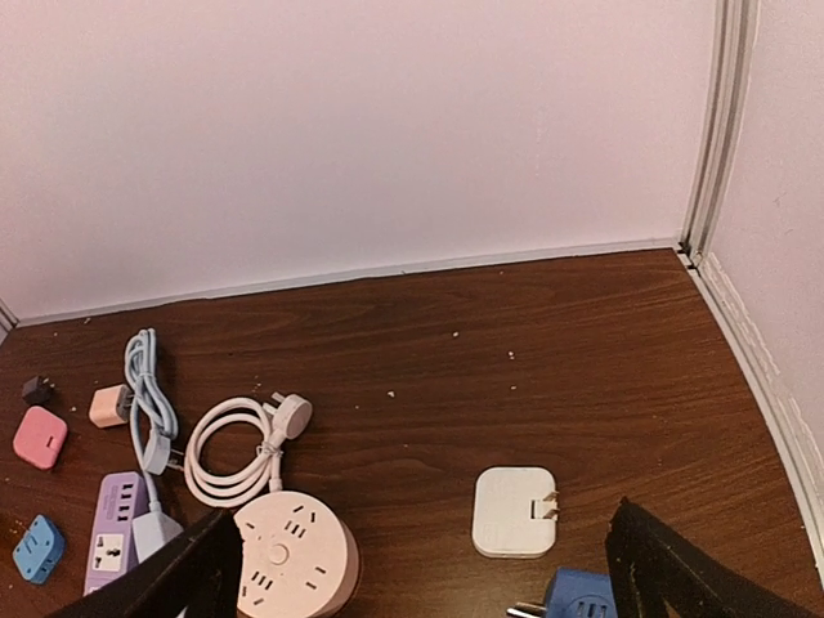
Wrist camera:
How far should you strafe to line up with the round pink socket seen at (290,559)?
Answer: Left: 0.089 m
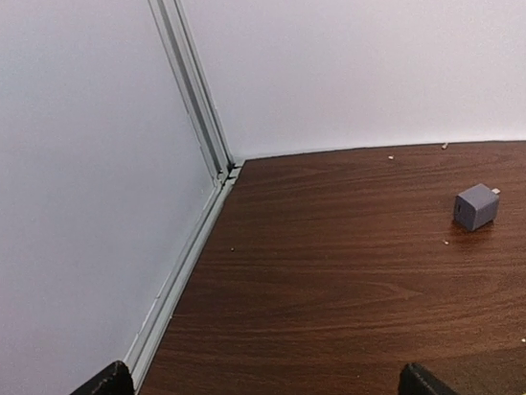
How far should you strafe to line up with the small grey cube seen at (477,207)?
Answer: Right: 0.181 m
